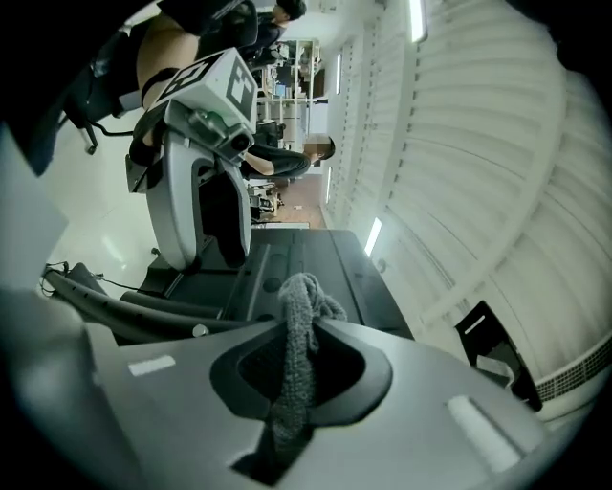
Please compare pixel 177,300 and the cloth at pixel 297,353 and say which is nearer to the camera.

the cloth at pixel 297,353

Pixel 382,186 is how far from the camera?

around 200.3 cm

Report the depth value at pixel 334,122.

around 369.3 cm

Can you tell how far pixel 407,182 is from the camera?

around 163.6 cm

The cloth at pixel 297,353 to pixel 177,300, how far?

around 36.0 cm

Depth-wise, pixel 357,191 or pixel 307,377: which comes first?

pixel 307,377

